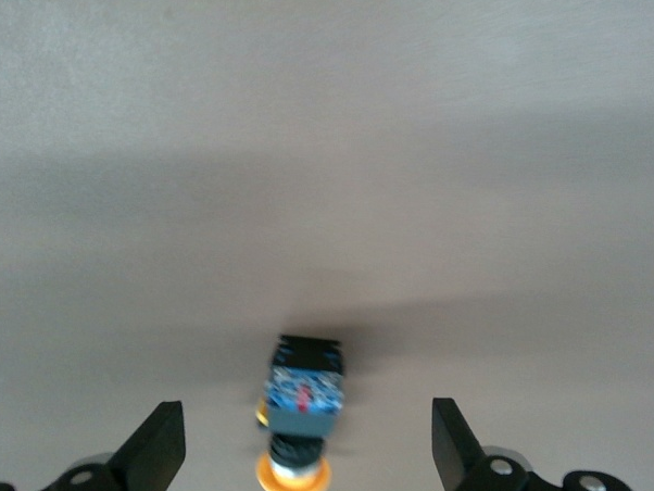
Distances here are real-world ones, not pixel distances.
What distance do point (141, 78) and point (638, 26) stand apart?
20.6 cm

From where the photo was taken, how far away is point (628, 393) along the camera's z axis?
227 mm

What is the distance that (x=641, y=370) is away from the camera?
0.22 meters

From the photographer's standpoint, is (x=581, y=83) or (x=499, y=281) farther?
(x=499, y=281)

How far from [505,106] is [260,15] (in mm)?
109

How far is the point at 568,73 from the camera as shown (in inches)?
6.86

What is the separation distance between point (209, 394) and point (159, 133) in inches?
5.51

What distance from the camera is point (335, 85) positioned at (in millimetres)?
178

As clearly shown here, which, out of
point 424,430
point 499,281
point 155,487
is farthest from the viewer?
point 424,430

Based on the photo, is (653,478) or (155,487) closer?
(155,487)

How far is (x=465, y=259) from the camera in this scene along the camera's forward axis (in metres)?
0.20

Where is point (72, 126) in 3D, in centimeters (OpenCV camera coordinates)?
(-11.1, -5.2, 18.6)

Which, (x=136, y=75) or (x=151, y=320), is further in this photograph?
(x=151, y=320)

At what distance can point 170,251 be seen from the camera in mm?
204

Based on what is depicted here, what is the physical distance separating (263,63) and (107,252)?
0.12 metres

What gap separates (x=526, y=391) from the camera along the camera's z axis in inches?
8.95

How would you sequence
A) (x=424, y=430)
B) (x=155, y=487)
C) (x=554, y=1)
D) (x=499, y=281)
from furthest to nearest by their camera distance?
(x=424, y=430), (x=499, y=281), (x=554, y=1), (x=155, y=487)

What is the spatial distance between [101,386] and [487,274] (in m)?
0.21

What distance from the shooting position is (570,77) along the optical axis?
0.574 feet

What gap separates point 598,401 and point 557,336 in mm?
52

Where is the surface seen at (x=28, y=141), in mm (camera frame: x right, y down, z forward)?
(-132, -46, 188)

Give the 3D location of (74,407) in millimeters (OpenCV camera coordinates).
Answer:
(-141, 91, 236)

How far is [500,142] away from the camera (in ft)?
0.60
